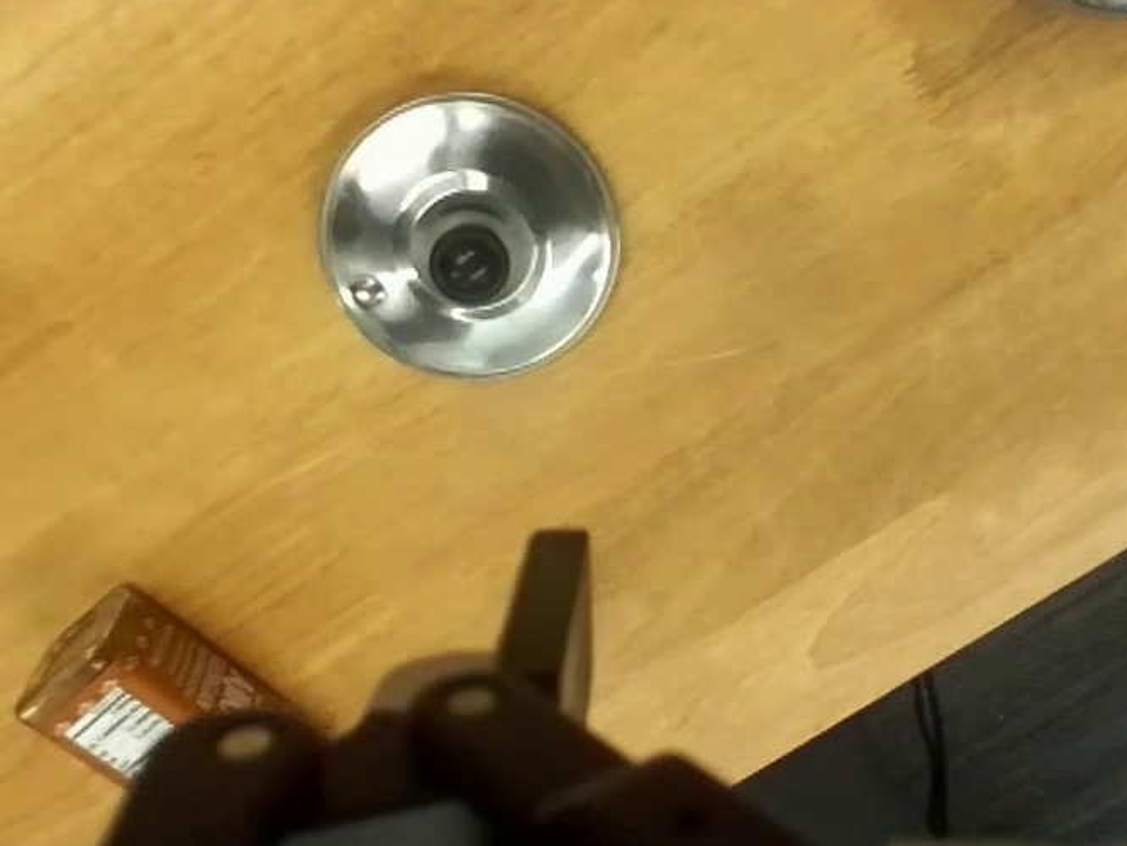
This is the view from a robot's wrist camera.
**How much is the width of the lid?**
The estimated width of the lid is 0.095 m.

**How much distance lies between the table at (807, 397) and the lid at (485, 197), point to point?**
The straight-line distance between the table and the lid is 0.139 m.

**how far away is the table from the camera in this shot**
The table appears at a camera distance of 0.456 m.

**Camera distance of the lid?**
The depth of the lid is 0.391 m.

